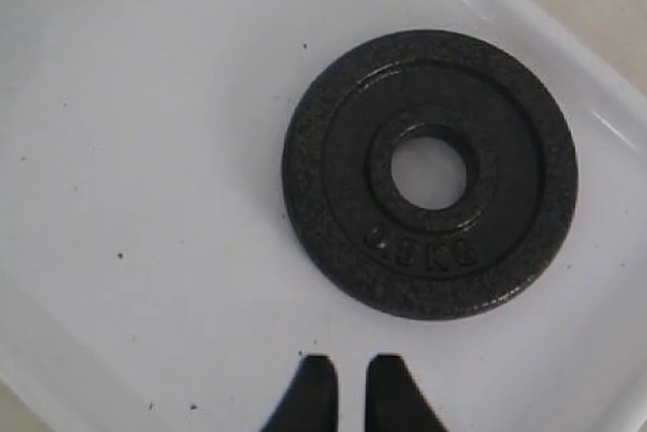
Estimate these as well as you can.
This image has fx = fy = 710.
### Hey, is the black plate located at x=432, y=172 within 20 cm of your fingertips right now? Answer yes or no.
Yes.

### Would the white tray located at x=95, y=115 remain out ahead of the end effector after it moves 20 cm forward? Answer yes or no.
No.

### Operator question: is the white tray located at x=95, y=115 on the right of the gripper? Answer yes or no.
No.

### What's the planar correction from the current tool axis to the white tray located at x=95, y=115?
Left: 8.4 cm / up: 2.2 cm.

